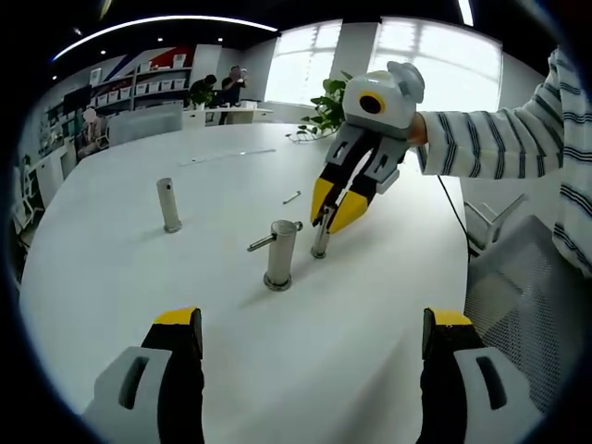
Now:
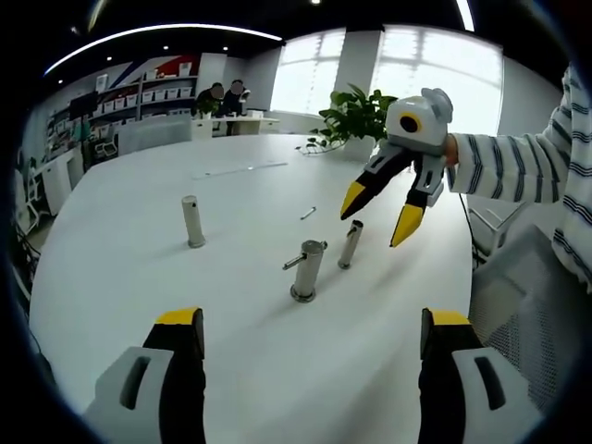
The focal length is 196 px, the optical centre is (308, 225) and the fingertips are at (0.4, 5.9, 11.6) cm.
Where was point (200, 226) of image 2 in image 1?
[176, 209]
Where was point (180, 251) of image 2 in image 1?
[157, 235]
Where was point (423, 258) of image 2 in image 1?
[408, 249]
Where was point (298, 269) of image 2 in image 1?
[269, 254]
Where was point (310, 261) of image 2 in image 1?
[281, 242]
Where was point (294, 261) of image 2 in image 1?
[261, 242]
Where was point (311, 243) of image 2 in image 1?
[283, 223]
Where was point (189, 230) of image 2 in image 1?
[164, 214]
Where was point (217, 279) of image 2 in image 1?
[190, 265]
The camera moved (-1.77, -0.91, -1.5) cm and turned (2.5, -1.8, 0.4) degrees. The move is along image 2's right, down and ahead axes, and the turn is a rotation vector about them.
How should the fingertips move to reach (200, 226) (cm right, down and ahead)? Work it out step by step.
Same point in image 1: (176, 209)
Lens distortion: too large to triangulate
Depth by eye: about 21.9 cm
Right of the camera: about -13.6 cm
Down from the camera: about 0.1 cm
From the fingertips = (right, down, depth) - fingertips = (-13.6, 0.1, 21.9) - (0.4, 5.9, 11.6) = (-14.0, -5.8, 10.3) cm
Is that point where the fingertips would close? no
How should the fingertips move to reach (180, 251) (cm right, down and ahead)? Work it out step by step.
Same point in image 1: (157, 235)
Lens distortion: too large to triangulate
Depth by eye: about 20.9 cm
Right of the camera: about -16.3 cm
Down from the camera: about 3.2 cm
From the fingertips = (right, down, depth) - fingertips = (-16.3, 3.2, 20.9) - (0.4, 5.9, 11.6) = (-16.7, -2.7, 9.3) cm
Is that point where the fingertips would close? no
